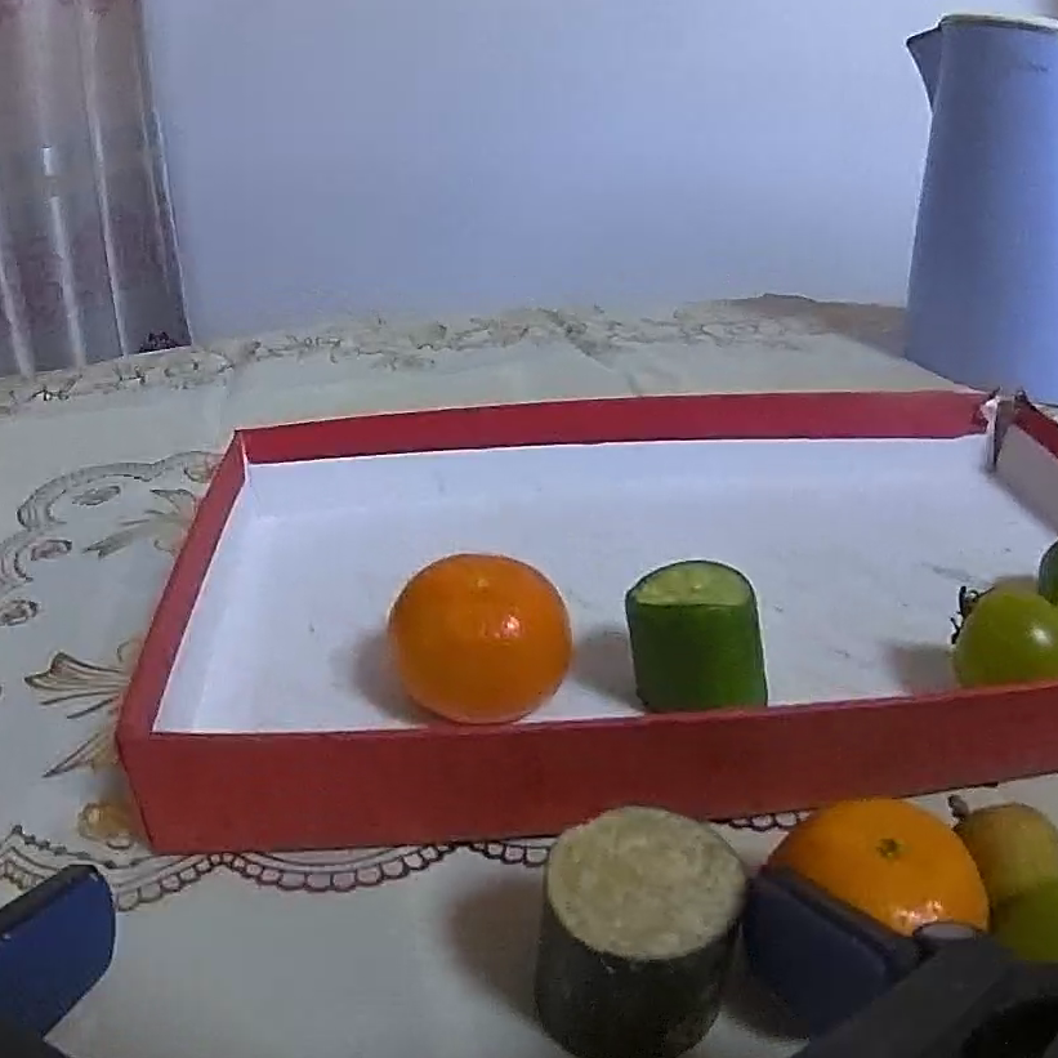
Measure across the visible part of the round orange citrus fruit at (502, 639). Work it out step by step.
Real span ≈ 4.4 cm
Opposite edges: (389, 639), (570, 639)
Span in the image = 570 - 389 = 181 px
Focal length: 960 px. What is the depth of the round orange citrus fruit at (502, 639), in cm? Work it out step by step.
Distance = focal length × real span / span in the image = 960 × 4.4 / 181 = 23.3 cm
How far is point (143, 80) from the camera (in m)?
1.127
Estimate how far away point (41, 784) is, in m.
0.231
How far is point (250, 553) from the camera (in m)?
0.331
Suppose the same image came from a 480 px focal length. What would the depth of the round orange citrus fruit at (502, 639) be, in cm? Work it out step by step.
Distance = focal length × real span / span in the image = 480 × 4.4 / 181 = 11.7 cm
